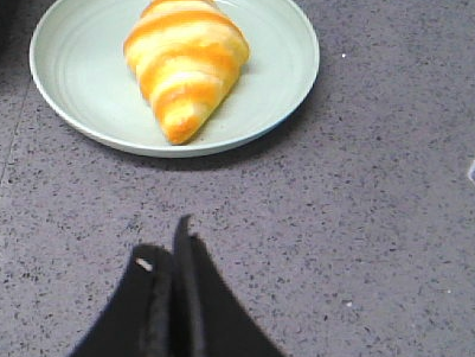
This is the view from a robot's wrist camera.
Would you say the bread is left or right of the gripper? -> It's right for the bread.
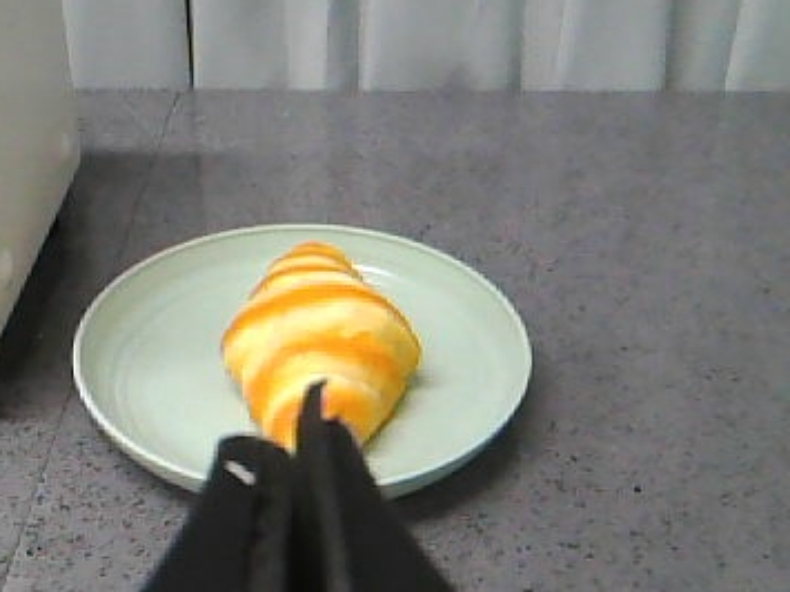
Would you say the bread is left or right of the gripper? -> It's right for the bread.
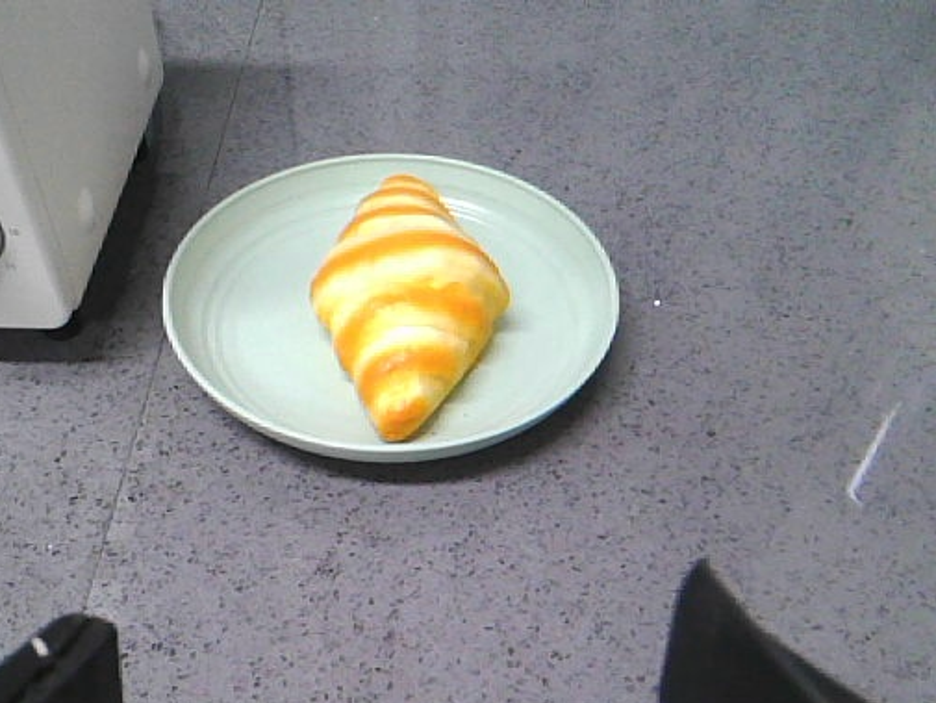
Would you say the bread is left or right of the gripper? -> It's right for the bread.
